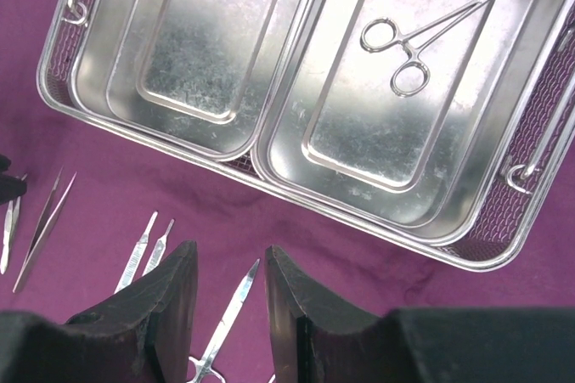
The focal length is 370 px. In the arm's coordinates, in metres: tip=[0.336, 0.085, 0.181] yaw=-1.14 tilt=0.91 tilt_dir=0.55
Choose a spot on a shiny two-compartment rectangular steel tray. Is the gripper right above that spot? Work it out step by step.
Shiny two-compartment rectangular steel tray: pixel (390, 109)
Where the gripper would land: (262, 235)
Gap right in the picture ≈ 0.103 m
Gap up in the picture ≈ 0.099 m
Picture right, in the arm's axes = (cos(yaw), sin(yaw)) = (cos(-1.14), sin(-1.14)) = (0.418, -0.909)
Picture up, in the arm's axes = (-sin(yaw), cos(yaw)) = (0.909, 0.418)
Move = gap right × picture right + gap up × picture up = 0.103 × (0.418, -0.909) + 0.099 × (0.909, 0.418) = (0.133, -0.052) m
Goal = tip + move = (0.336, 0.085) + (0.133, -0.052) = (0.469, 0.033) m
Length of the move = √(0.133² + (-0.052)²) = 0.143 m
Lined up (within 0.02 m)? 0.143 ≥ 0.02, so no
